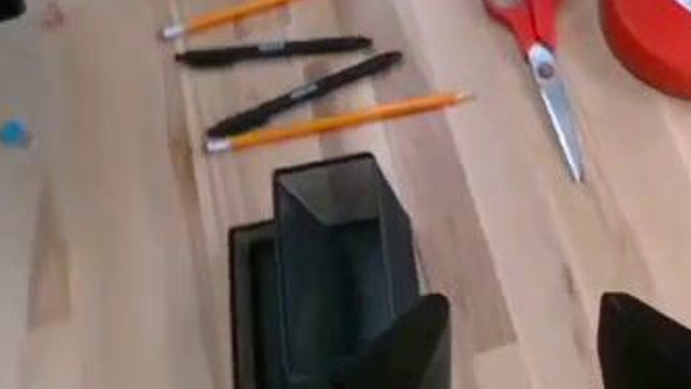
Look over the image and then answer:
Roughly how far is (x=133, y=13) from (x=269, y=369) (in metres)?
0.30

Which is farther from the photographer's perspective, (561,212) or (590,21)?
(590,21)

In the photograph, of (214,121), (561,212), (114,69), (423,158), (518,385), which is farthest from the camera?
(114,69)

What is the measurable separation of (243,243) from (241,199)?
0.04 m

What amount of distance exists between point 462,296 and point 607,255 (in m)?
0.09

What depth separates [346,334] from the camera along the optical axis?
1.352ft

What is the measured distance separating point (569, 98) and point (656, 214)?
0.319ft

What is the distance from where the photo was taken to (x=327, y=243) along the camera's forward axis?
0.42 meters

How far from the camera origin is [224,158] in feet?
1.59

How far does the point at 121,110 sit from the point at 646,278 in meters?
0.38

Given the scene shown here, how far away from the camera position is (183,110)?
506 millimetres

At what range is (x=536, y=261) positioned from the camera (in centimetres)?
39.9

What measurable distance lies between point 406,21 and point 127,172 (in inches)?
8.73

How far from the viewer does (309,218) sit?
1.297 ft

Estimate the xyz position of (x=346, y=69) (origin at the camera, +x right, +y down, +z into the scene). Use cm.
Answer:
(0.3, -8.7, 47.8)

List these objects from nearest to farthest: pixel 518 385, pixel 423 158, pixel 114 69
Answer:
1. pixel 518 385
2. pixel 423 158
3. pixel 114 69

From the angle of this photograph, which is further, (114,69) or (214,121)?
(114,69)

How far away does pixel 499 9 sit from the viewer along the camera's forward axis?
0.46 metres

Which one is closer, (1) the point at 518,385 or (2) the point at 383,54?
(1) the point at 518,385

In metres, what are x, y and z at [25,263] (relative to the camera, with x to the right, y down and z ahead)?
(-0.209, 0.047, 0.493)

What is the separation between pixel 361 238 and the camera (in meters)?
0.43

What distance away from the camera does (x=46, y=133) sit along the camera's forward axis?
0.53 meters

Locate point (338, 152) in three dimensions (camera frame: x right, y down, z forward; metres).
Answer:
(-0.003, -0.028, 0.461)
